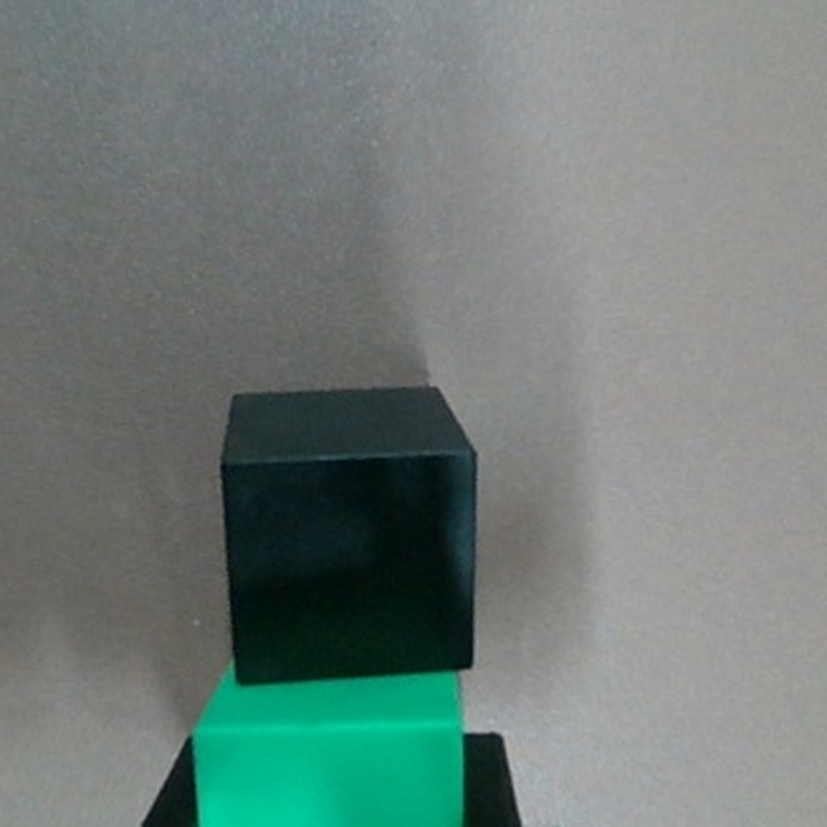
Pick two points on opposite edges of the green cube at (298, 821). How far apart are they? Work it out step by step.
Actual span ≈ 3.3 cm
Edges: (201, 823), (462, 819)
Span in the image = √((462 - 201)² + (823 - 819)²) = 261 px
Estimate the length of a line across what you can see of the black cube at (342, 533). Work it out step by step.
Actual span ≈ 3.2 cm
Edges: (226, 540), (473, 526)
Span in the image = √((473 - 226)² + (540 - 526)²) = 247 px
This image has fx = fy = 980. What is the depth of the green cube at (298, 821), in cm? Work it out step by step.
Depth = focal length · actual span / span in the image = 980 · 3.3 / 261 = 12.4 cm
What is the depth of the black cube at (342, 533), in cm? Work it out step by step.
Depth = focal length · actual span / span in the image = 980 · 3.2 / 247 = 12.7 cm
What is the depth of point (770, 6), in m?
0.171
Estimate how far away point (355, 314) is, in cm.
16.7
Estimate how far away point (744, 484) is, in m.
0.177
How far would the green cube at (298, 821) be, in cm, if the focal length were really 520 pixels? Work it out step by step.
Depth = focal length · actual span / span in the image = 520 · 3.3 / 261 = 6.6 cm
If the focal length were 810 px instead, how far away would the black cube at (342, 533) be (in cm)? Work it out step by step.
Depth = focal length · actual span / span in the image = 810 · 3.2 / 247 = 10.5 cm
